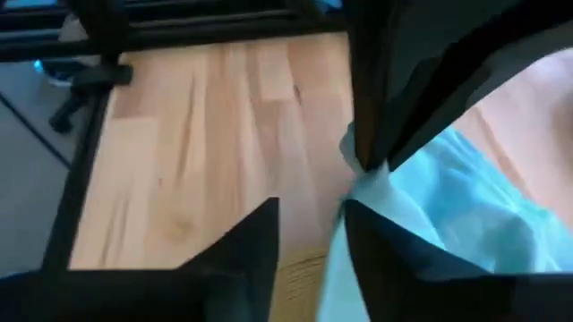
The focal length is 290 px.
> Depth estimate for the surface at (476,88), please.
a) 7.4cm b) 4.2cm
a)
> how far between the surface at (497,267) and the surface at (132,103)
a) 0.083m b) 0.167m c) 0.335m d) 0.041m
c)
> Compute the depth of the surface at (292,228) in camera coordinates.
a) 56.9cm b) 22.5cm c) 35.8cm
b)
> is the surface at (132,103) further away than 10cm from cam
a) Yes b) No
a)
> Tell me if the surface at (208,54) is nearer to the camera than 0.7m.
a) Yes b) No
a)
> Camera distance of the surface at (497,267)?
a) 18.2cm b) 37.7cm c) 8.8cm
a)
